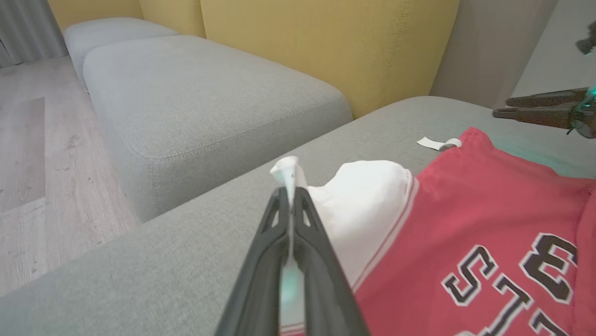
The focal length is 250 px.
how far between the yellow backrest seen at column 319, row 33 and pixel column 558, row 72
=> Approx. 64.8 centimeters.
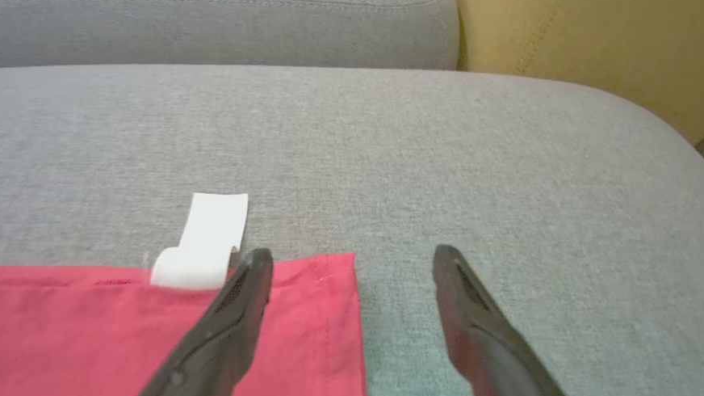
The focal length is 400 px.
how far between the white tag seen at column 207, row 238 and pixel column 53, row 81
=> Approx. 16.3 centimeters.
